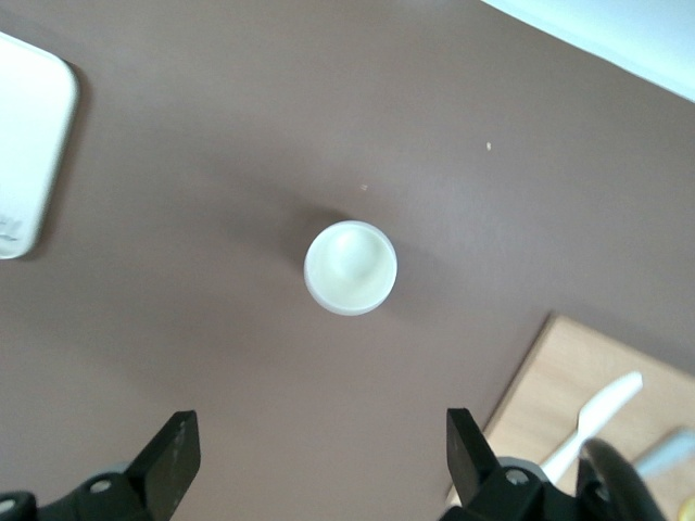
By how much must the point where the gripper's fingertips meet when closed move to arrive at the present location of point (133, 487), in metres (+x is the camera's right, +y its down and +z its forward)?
(-0.046, -0.001, -0.055)

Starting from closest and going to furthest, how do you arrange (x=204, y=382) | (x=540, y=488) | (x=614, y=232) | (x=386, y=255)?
(x=540, y=488), (x=386, y=255), (x=614, y=232), (x=204, y=382)

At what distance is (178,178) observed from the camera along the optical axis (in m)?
0.429

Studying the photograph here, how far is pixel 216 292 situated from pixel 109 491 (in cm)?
35.3

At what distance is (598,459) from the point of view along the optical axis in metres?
0.098

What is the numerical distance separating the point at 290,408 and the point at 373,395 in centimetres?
9.1

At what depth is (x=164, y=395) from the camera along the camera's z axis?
1.524 feet

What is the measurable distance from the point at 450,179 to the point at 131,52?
33.9 centimetres

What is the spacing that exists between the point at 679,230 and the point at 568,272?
11.1 centimetres

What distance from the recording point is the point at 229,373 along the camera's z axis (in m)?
0.456

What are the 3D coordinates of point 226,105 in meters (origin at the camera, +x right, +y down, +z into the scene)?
(-0.123, -0.155, 0.415)

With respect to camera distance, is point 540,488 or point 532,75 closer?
point 540,488

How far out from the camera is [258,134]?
16.43 inches

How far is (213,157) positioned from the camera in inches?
16.67

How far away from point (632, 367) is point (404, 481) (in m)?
0.265

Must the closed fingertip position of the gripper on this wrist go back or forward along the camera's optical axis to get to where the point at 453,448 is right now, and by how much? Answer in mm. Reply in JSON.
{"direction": "back", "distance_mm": 26}

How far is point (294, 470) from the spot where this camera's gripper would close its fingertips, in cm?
35.3

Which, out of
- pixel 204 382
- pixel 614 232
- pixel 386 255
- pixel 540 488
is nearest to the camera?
pixel 540 488

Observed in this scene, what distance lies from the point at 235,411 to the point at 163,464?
1.198 ft

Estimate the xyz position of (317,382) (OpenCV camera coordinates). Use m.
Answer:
(-0.035, 0.129, 0.451)

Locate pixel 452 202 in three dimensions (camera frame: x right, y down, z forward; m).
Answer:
(0.101, -0.059, 0.415)

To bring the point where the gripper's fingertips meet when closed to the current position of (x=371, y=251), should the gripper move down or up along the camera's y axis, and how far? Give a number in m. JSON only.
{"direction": "up", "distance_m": 0.070}

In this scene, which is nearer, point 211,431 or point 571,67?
point 571,67

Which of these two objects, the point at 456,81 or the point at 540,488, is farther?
the point at 456,81

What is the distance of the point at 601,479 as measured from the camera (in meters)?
0.097

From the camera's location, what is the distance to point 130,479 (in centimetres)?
11.1

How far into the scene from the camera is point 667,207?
402mm
